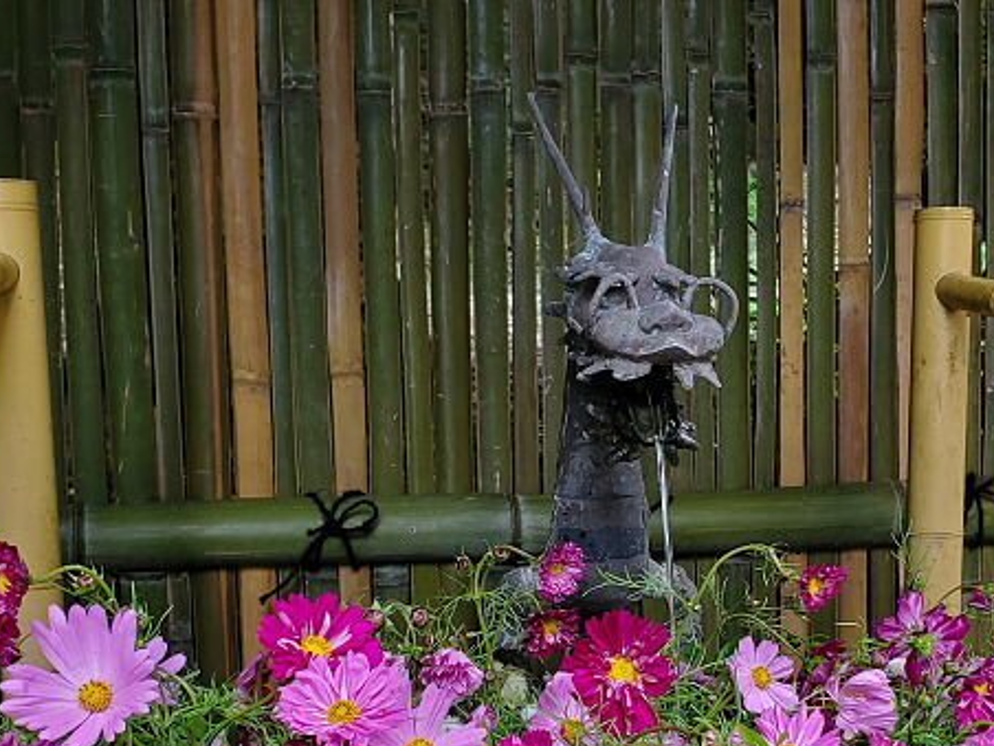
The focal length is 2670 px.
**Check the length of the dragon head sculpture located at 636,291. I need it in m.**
0.17 meters.

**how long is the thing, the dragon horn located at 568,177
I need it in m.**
0.09 meters.

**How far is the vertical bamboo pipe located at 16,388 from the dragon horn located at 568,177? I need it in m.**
0.33 meters.

